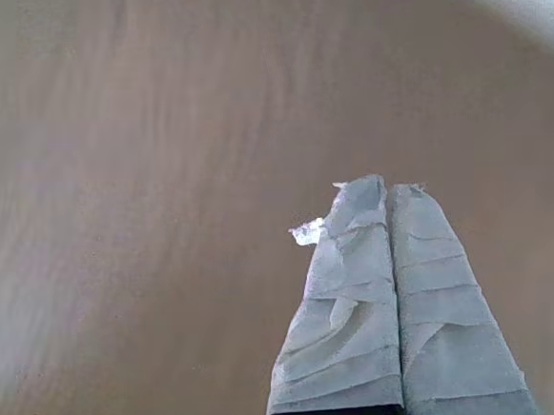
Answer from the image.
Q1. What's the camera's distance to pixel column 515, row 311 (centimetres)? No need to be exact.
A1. In this image, the depth of pixel column 515, row 311 is roughly 46 centimetres.

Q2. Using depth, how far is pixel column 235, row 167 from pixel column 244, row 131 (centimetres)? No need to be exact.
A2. A straight line from pixel column 235, row 167 to pixel column 244, row 131 would be 2 centimetres long.

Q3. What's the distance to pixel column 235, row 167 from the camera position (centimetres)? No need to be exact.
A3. The z-distance from the camera to pixel column 235, row 167 is 36 centimetres.

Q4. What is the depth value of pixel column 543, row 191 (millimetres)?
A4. The range from the camera to pixel column 543, row 191 is 414 millimetres.

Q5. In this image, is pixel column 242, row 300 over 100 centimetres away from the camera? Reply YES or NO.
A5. NO

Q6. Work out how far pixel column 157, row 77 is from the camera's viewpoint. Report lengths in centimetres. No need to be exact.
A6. In this image, the depth of pixel column 157, row 77 is roughly 33 centimetres.

